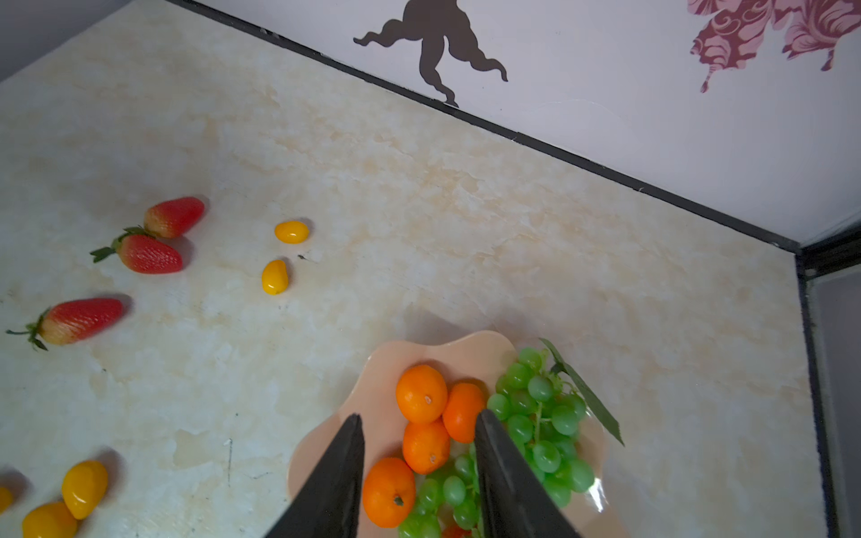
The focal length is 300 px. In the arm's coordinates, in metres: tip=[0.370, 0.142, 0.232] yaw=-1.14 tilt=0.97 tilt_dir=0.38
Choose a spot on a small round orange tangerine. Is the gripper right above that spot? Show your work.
Small round orange tangerine: pixel (426, 438)
Going straight down, the gripper lands at: (405, 436)
Gap right in the image ~ 0.017 m
Gap up in the image ~ -0.001 m
Image right, in the arm's axes = (cos(yaw), sin(yaw)) = (cos(-1.14), sin(-1.14)) = (0.418, -0.909)
Image up, in the arm's axes = (-sin(yaw), cos(yaw)) = (0.909, 0.418)
Move = gap right * image right + gap up * image up = 0.017 * (0.418, -0.909) + (-0.001) * (0.909, 0.418) = (0.006, -0.016) m
Target = tip + move = (0.370, 0.142) + (0.006, -0.016) = (0.376, 0.126) m
Distance to move = sqrt(0.006**2 + (-0.016)**2) = 0.017 m
Lined up (within 0.02 m)? 0.017 < 0.02, so yes
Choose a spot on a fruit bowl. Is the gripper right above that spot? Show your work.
Fruit bowl: pixel (476, 357)
Going straight down, the gripper lands at: (405, 436)
Gap right in the image ~ 0.061 m
Gap up in the image ~ 0.059 m
Image right, in the arm's axes = (cos(yaw), sin(yaw)) = (cos(-1.14), sin(-1.14)) = (0.418, -0.909)
Image up, in the arm's axes = (-sin(yaw), cos(yaw)) = (0.909, 0.418)
Move = gap right * image right + gap up * image up = 0.061 * (0.418, -0.909) + 0.059 * (0.909, 0.418) = (0.079, -0.031) m
Target = tip + move = (0.370, 0.142) + (0.079, -0.031) = (0.449, 0.111) m
Distance to move = sqrt(0.079**2 + (-0.031)**2) = 0.085 m
Lined up (within 0.02 m)? 0.085 >= 0.02, so no
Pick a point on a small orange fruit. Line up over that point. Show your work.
Small orange fruit: pixel (419, 391)
Going straight down, the gripper lands at: (405, 436)
Gap right in the image ~ 0.010 m
Gap up in the image ~ 0.031 m
Image right, in the arm's axes = (cos(yaw), sin(yaw)) = (cos(-1.14), sin(-1.14)) = (0.418, -0.909)
Image up, in the arm's axes = (-sin(yaw), cos(yaw)) = (0.909, 0.418)
Move = gap right * image right + gap up * image up = 0.010 * (0.418, -0.909) + 0.031 * (0.909, 0.418) = (0.032, 0.004) m
Target = tip + move = (0.370, 0.142) + (0.032, 0.004) = (0.402, 0.146) m
Distance to move = sqrt(0.032**2 + 0.004**2) = 0.032 m
Lined up before moving (within 0.02 m)? 0.032 >= 0.02, so no
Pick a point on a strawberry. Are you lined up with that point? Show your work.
Strawberry: pixel (171, 217)
Going straight down, the gripper lands at: (405, 436)
Gap right in the image ~ -0.269 m
Gap up in the image ~ 0.198 m
Image right, in the arm's axes = (cos(yaw), sin(yaw)) = (cos(-1.14), sin(-1.14)) = (0.418, -0.909)
Image up, in the arm's axes = (-sin(yaw), cos(yaw)) = (0.909, 0.418)
Move = gap right * image right + gap up * image up = -0.269 * (0.418, -0.909) + 0.198 * (0.909, 0.418) = (0.068, 0.327) m
Target = tip + move = (0.370, 0.142) + (0.068, 0.327) = (0.438, 0.469) m
Distance to move = sqrt(0.068**2 + 0.327**2) = 0.334 m
Lined up (within 0.02 m)? 0.334 >= 0.02, so no
